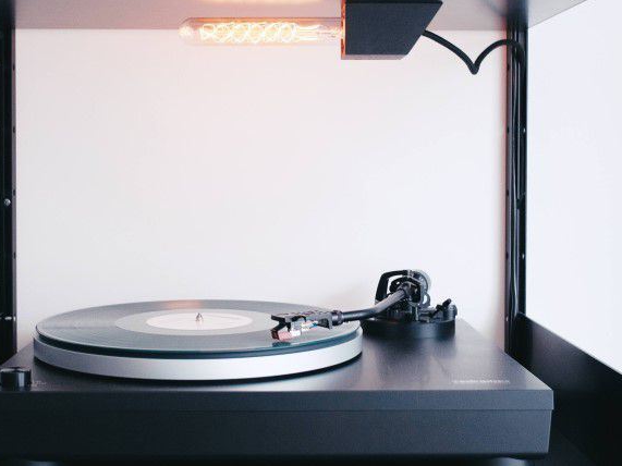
The vinyl record located at (190, 340) — depth in centimetres?
91.6 cm.

If you measured the vinyl record located at (190, 340) with a tape, what would you get along its longest side in centimetres?
28.2 cm.

